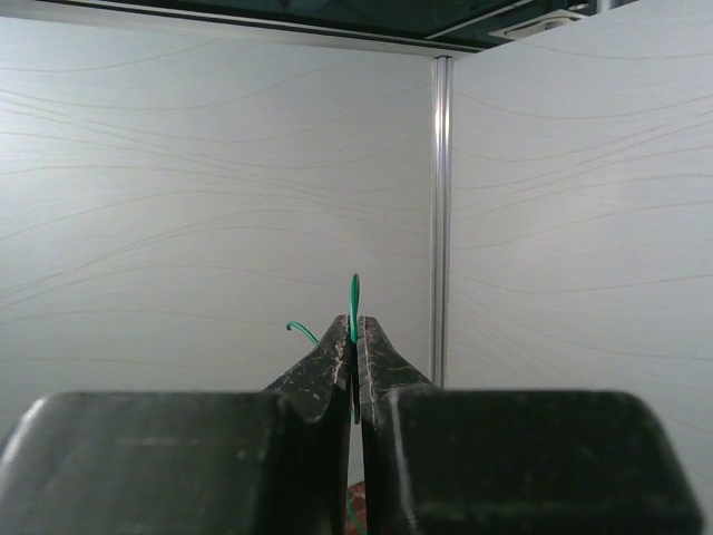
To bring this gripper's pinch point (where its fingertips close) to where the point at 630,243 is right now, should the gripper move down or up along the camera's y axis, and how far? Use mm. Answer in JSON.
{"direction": "up", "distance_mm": 60}

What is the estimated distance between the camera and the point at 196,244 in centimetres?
81.2

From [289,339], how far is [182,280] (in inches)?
9.63

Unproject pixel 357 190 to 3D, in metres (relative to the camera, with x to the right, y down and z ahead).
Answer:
(-0.005, -0.173, 0.939)

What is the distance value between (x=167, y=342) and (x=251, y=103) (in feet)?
1.562

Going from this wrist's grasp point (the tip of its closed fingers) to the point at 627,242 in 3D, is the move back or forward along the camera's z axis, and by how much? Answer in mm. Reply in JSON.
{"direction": "forward", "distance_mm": 520}

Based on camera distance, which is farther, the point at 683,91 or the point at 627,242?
the point at 627,242

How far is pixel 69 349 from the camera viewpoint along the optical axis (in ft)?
2.446

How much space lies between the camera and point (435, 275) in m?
1.061

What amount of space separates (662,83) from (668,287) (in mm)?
286

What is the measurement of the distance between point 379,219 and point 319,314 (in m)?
0.249

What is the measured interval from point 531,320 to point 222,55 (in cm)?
76.7

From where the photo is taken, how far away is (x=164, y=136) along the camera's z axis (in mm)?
767

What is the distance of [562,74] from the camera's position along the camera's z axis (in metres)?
0.726

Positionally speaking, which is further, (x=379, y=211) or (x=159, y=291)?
(x=379, y=211)

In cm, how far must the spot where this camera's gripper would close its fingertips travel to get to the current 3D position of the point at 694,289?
64.9

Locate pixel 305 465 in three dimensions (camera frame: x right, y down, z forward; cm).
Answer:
(-0.6, 2.2, 4.9)

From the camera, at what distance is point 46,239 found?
0.712 meters

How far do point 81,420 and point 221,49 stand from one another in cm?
89.1

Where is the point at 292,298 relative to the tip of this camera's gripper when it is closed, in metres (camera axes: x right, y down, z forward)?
(-0.133, 0.038, 0.756)

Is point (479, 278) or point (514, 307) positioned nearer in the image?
point (514, 307)

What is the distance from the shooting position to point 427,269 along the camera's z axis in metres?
1.053

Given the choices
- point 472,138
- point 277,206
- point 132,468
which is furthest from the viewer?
point 472,138

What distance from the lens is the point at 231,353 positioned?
86.4 centimetres

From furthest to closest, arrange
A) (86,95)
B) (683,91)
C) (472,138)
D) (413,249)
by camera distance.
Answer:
(413,249) → (472,138) → (86,95) → (683,91)

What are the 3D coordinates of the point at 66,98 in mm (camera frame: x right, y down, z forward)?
(-475, -279, 700)

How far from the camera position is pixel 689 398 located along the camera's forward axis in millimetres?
624
